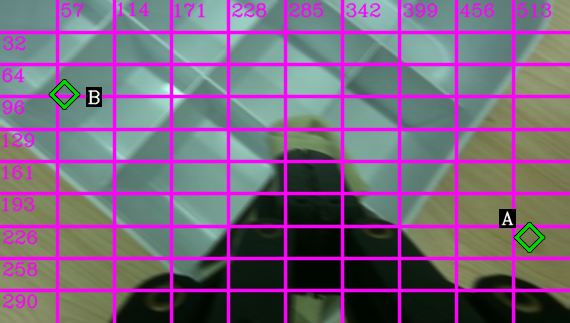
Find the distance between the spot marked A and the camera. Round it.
The camera is 23 centimeters from the spot marked A.
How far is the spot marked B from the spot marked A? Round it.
Estimated: 31 centimeters.
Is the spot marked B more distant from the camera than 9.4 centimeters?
Yes.
